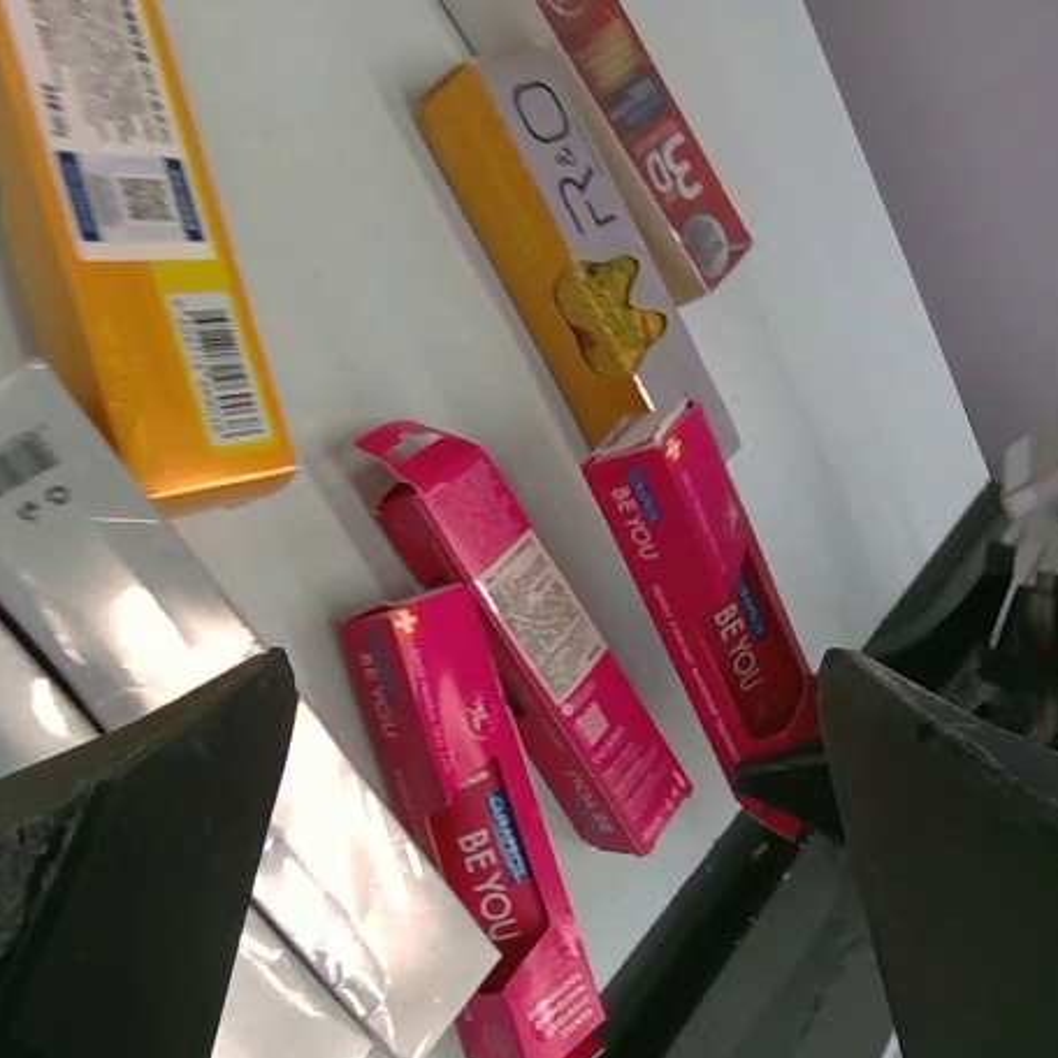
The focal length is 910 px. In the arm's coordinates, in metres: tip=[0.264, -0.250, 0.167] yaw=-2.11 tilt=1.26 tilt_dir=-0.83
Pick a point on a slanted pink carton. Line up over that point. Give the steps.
Slanted pink carton: pixel (453, 520)
Going straight down, the gripper lands at: (200, 733)
Offset right in the picture: about 0.064 m
Offset up in the picture: about 0.070 m
Picture right, in the arm's axes = (cos(yaw), sin(yaw)) = (cos(-2.11), sin(-2.11)) = (-0.513, -0.858)
Picture up, in the arm's axes = (-sin(yaw), cos(yaw)) = (0.858, -0.513)
Move = offset right * picture right + offset up * picture up = 0.064 * (-0.513, -0.858) + 0.070 * (0.858, -0.513) = (0.027, -0.091) m
New position = tip + move = (0.264, -0.250) + (0.027, -0.091) = (0.291, -0.341) m
Length of the move = sqrt(0.027^2 + (-0.091)^2) = 0.095 m
Lined up before the move (within 0.02 m)? 0.095 >= 0.02, so no
